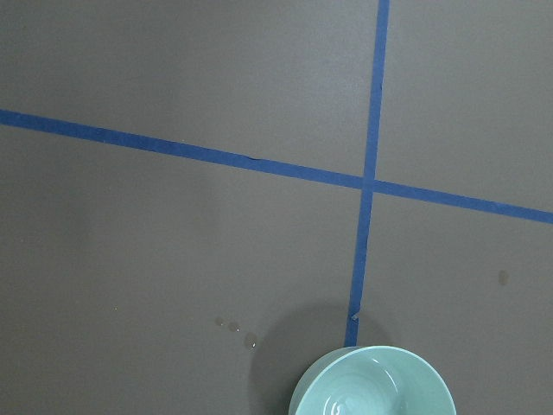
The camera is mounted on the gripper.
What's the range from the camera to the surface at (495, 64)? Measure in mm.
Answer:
~360 millimetres.
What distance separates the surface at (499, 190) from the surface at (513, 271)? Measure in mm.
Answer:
~72 millimetres.
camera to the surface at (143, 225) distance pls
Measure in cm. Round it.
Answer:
~28 centimetres.
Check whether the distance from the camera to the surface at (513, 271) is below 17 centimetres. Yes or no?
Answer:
No.
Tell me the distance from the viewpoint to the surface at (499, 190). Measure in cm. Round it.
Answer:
~35 centimetres.
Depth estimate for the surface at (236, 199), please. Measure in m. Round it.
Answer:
~0.30 metres.
